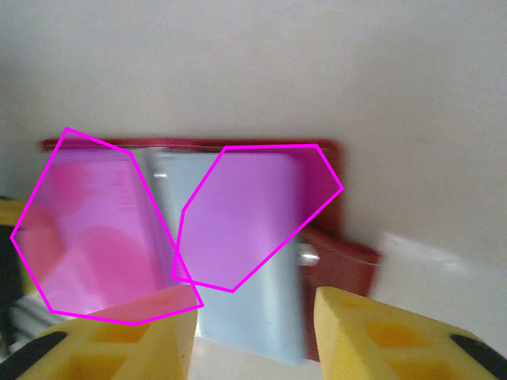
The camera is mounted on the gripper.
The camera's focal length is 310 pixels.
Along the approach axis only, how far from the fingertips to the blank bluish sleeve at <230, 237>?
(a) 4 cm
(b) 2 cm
a
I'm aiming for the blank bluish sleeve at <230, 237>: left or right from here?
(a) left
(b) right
a
